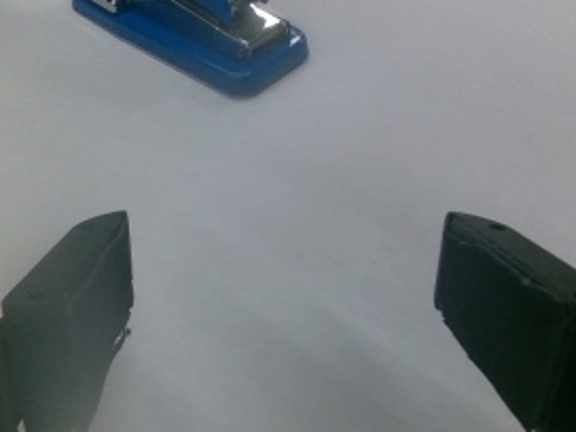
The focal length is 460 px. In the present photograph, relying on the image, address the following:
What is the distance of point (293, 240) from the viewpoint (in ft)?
0.505

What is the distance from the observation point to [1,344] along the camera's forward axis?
0.061 metres

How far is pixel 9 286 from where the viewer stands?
0.138 metres

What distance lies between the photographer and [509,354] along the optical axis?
0.257 ft

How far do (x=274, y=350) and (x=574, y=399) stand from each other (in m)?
0.076

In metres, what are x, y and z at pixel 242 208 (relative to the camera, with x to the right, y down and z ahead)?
(-0.016, -0.003, 0.161)

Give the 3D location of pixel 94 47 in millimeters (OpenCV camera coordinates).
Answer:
(-95, -83, 217)

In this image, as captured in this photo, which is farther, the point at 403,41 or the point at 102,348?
the point at 403,41

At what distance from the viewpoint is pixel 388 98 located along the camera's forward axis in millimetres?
200

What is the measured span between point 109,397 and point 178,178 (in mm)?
79

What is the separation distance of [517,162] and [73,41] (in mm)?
208

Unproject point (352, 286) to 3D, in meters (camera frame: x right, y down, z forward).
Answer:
(0.019, 0.022, 0.145)

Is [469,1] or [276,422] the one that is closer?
[276,422]

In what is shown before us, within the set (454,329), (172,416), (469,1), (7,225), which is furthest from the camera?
(469,1)

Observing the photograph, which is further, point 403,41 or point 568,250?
point 403,41

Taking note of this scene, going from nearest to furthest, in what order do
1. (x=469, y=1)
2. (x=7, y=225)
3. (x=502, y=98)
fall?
(x=7, y=225) → (x=502, y=98) → (x=469, y=1)

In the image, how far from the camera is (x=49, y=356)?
63 mm

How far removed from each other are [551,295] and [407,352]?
68mm

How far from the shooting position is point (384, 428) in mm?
121

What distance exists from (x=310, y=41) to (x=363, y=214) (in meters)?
0.107

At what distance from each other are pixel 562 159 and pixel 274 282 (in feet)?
0.395

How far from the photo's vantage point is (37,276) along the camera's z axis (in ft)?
0.227

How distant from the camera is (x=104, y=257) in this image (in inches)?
3.08
